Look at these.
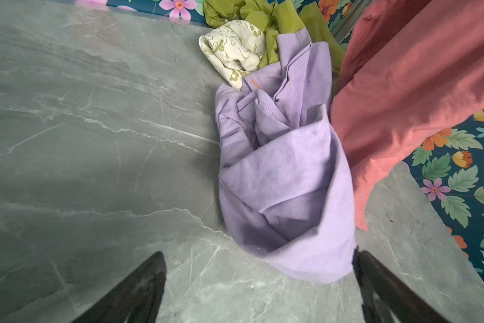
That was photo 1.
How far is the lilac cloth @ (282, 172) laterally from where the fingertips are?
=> Right: 0.020 m
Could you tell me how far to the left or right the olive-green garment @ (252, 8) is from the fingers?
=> Left: 0.016 m
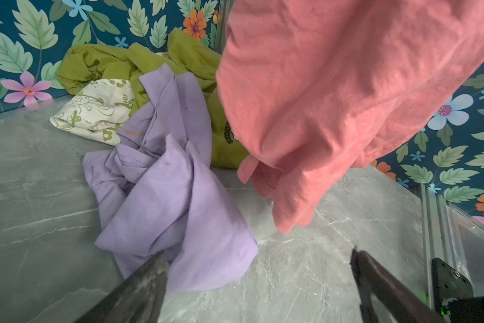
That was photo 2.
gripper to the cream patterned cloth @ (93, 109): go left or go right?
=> Left
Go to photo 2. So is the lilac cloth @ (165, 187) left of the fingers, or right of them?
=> Left
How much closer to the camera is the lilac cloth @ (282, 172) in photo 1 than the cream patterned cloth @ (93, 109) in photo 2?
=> 0.103 m
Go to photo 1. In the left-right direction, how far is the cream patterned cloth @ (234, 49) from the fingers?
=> Left: 0.040 m
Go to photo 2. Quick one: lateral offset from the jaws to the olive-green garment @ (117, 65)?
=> Left: 0.269 m
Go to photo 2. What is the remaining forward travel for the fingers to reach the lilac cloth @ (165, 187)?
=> 0.114 m
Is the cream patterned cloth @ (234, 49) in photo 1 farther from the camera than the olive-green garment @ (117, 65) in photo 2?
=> No
